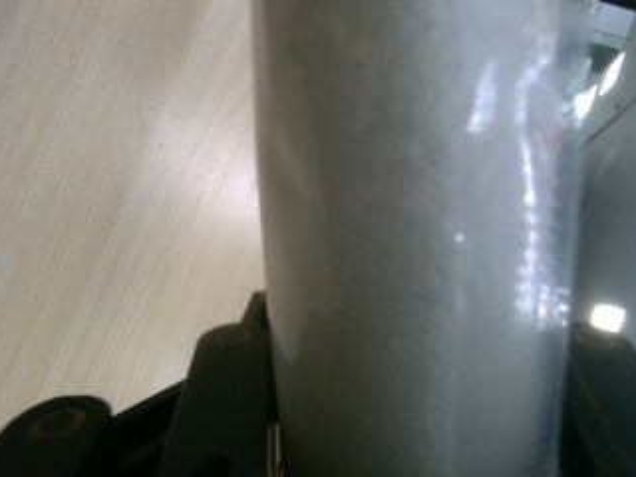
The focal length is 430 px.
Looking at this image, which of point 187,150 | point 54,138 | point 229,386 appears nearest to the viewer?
point 229,386

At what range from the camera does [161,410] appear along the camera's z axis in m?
0.071

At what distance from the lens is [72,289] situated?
0.732ft

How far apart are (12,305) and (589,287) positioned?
2.894m

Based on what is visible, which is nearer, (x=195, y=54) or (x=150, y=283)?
(x=195, y=54)

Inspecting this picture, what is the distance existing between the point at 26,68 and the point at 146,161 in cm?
8.0

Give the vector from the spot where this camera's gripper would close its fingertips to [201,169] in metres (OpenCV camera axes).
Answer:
(-0.092, -0.052, 0.177)

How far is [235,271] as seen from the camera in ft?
1.310

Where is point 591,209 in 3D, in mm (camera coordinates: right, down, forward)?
(1755, -185, 2649)

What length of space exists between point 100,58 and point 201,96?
7.6 cm

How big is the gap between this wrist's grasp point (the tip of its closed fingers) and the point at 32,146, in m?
0.148

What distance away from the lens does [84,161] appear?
20.1cm

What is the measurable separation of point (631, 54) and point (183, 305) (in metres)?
3.578

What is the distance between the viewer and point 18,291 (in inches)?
7.65

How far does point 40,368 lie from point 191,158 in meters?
0.139

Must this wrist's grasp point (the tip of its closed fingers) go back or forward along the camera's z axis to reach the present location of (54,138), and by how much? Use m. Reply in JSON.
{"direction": "forward", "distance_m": 0.071}

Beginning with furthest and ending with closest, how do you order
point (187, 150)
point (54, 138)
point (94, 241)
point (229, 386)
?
point (187, 150)
point (94, 241)
point (54, 138)
point (229, 386)

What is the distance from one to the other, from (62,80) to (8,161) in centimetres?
3.7

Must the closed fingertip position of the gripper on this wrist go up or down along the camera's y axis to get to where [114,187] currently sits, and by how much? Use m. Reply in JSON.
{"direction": "up", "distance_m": 0.032}

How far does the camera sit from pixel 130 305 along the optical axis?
274mm

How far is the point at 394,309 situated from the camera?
5.6 cm

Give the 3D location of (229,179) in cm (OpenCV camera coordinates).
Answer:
(-6.6, -4.4, 32.9)

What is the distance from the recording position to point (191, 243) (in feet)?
1.032

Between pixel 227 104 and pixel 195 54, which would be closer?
pixel 195 54

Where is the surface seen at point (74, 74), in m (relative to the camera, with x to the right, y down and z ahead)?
(-0.097, -0.066, 0.179)

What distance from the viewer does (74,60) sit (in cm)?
17.7

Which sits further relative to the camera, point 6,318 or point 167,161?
point 167,161
